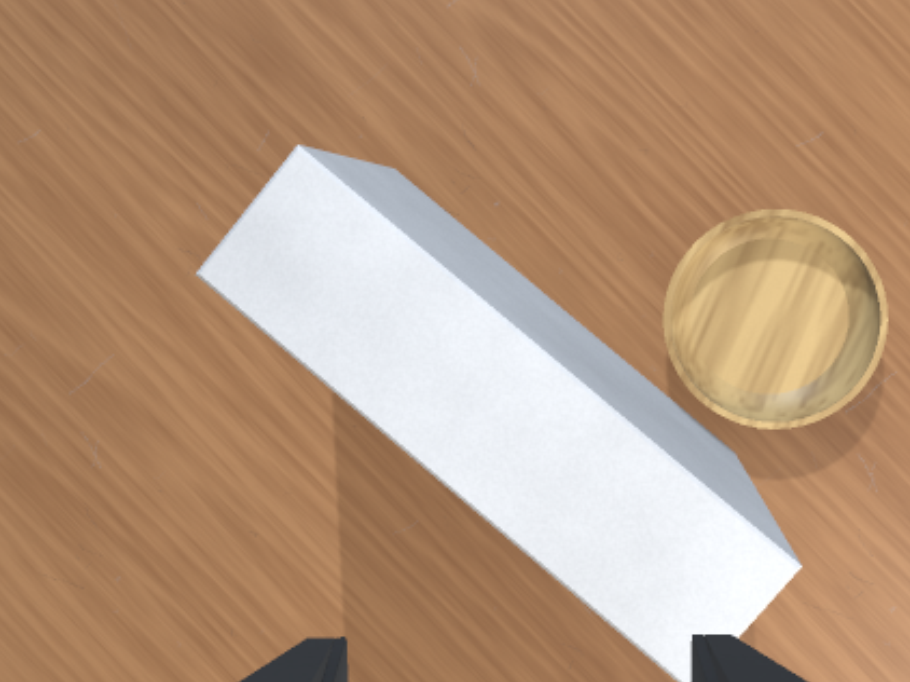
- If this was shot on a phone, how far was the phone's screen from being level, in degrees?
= 10
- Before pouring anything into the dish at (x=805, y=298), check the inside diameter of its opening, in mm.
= 54
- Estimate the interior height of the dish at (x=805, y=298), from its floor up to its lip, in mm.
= 9
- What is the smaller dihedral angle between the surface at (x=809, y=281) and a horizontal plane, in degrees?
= 0
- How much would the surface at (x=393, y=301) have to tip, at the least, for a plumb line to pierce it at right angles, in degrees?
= 0
